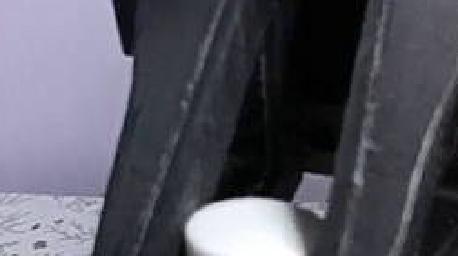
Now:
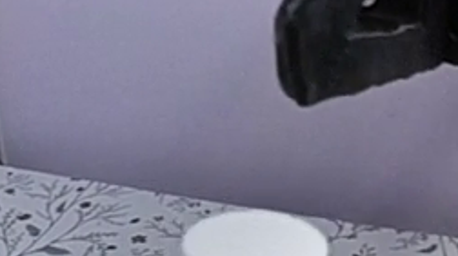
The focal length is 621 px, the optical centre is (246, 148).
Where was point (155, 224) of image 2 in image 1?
[54, 227]
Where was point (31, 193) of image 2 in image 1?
out of view
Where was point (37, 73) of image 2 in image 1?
out of view
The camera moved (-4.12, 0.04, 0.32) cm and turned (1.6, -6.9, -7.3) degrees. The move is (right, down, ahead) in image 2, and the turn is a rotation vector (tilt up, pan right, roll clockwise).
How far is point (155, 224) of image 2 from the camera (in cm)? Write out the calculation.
In image 1: (54, 227)
Lens distortion: too large to triangulate
Depth ≈ 67.3 cm
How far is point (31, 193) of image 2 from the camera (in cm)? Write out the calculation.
In image 1: out of view, so can't triangulate
Depth ≈ 74.1 cm
